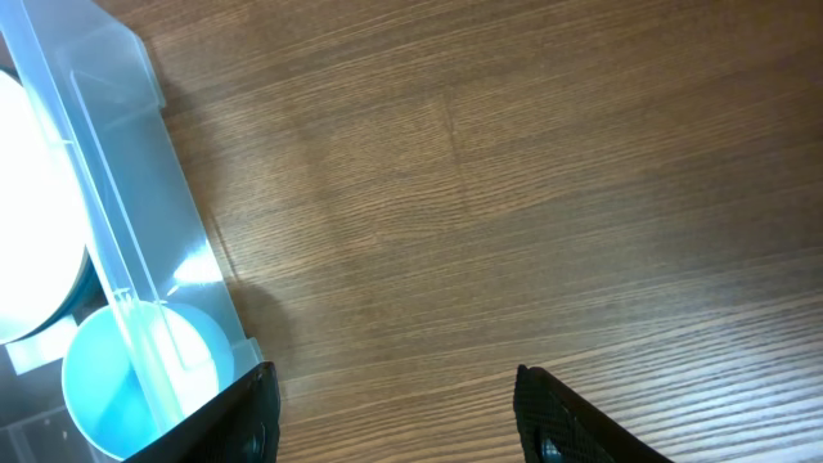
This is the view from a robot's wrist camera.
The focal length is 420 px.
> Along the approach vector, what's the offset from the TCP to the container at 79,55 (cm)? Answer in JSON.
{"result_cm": 19.7}
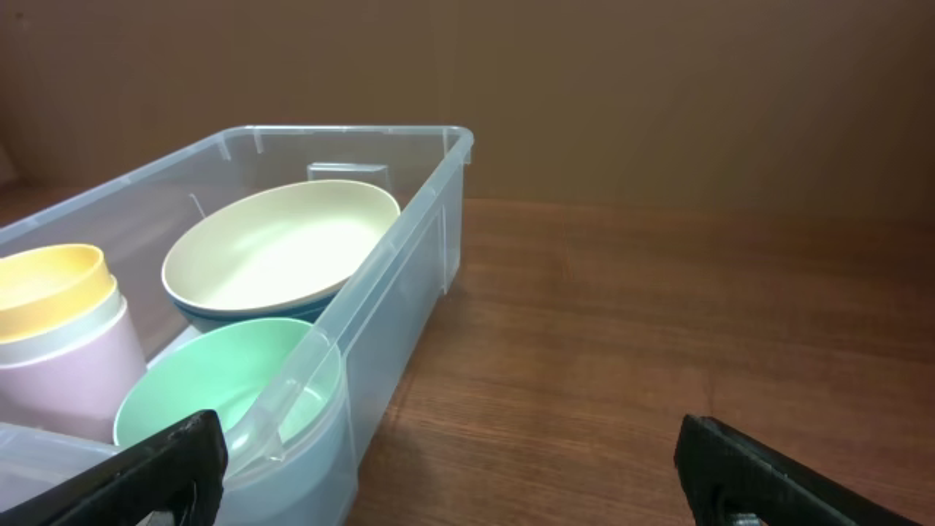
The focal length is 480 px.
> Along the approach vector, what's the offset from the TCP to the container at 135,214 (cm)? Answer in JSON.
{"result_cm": 29.4}
